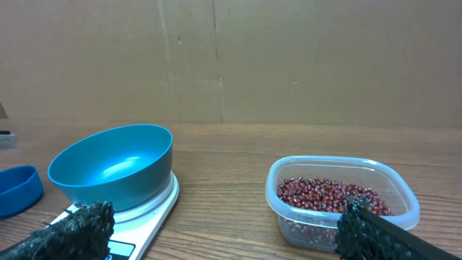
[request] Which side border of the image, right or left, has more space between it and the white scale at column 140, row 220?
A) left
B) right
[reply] B
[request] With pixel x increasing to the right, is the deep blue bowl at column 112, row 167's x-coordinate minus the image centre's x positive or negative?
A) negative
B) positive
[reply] A
